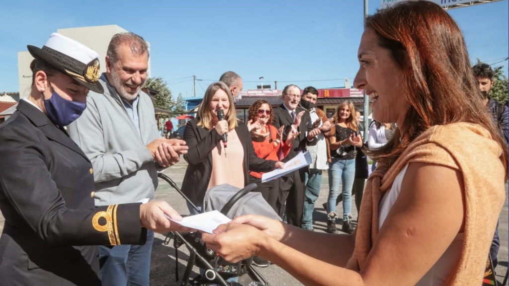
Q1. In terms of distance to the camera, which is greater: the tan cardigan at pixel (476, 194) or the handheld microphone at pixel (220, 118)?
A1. The handheld microphone.

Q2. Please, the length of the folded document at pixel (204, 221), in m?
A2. ~0.224m.

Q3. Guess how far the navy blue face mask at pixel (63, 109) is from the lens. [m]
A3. ~1.632m.

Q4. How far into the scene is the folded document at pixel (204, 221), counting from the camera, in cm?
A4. ~151.3cm.

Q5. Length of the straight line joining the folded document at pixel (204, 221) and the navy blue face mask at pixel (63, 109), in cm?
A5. ~65.9cm.

